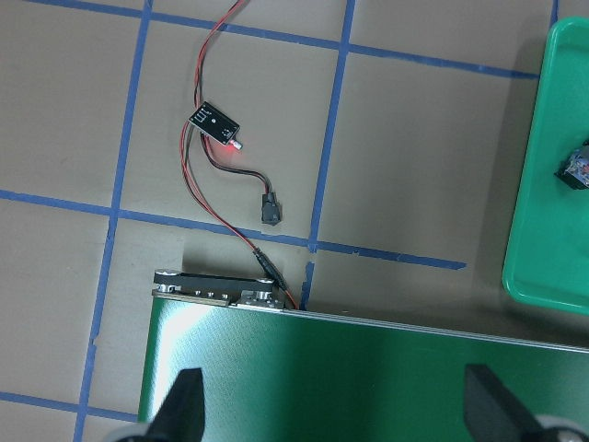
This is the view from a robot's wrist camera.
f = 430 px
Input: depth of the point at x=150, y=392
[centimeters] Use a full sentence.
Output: In this image, the depth of the point at x=150, y=392 is roughly 43.6 centimeters.
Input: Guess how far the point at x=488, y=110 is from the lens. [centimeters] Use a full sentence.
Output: The z-distance from the camera to the point at x=488, y=110 is 51.5 centimeters.
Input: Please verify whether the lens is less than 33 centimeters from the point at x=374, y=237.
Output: no
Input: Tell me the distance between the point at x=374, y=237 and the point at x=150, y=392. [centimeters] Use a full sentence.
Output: The vector from the point at x=374, y=237 to the point at x=150, y=392 has a length of 29.9 centimeters.
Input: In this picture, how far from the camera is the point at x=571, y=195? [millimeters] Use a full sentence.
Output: Measured from the camera, the point at x=571, y=195 is 513 millimeters away.
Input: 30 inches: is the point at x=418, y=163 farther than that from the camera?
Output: no
